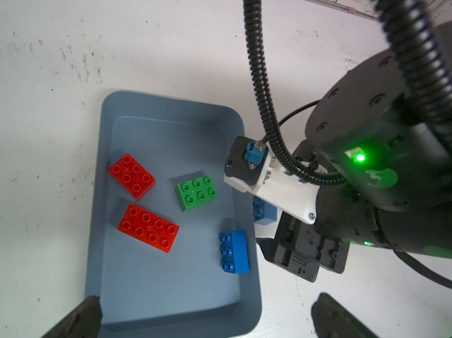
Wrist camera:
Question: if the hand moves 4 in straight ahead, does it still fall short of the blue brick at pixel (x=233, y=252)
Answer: yes

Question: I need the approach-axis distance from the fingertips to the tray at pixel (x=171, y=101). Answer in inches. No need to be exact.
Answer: about 10 in

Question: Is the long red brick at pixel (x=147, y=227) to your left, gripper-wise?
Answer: yes

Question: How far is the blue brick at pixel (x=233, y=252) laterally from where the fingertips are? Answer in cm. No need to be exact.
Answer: right by 3 cm

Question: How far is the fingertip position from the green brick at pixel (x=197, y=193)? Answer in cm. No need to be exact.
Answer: about 19 cm

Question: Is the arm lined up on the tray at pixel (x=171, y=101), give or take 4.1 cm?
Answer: no

